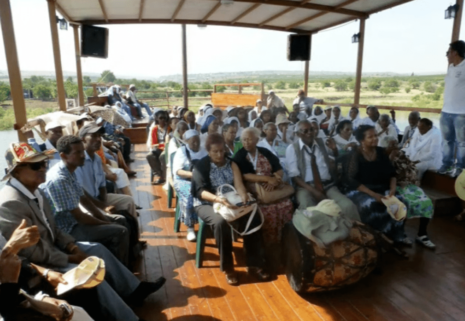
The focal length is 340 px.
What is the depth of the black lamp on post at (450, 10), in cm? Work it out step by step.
Endpoints: (451, 5), (451, 18)
True size ≈ 19.2 cm
Size in pixels = 18 - 5 = 13 px
Distance from the camera = focal length * true size / size in pixels = 340 * 19.2 / 13 = 502.2 cm
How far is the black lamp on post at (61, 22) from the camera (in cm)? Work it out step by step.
Endpoints: (57, 15), (63, 29)
True size ≈ 28.3 cm
Size in pixels = sqrt((63 - 57)^2 + (29 - 15)^2) = 15 px
Distance from the camera = focal length * true size / size in pixels = 340 * 28.3 / 15 = 641.5 cm
